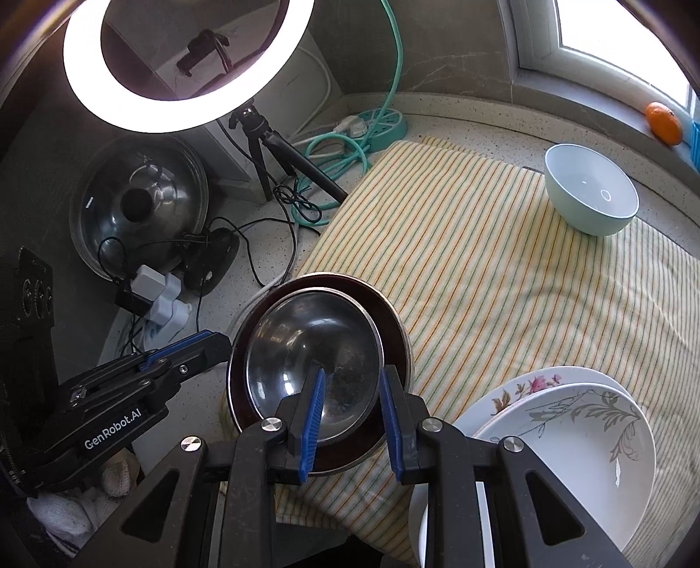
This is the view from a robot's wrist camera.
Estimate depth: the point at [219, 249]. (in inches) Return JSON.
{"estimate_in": 17}
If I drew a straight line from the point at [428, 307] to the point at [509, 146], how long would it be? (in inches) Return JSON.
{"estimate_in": 12}
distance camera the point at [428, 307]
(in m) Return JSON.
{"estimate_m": 0.23}
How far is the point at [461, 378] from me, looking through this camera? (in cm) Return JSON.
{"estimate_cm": 20}
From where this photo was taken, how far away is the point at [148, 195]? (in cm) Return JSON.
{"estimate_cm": 35}
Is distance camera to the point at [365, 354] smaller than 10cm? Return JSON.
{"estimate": false}
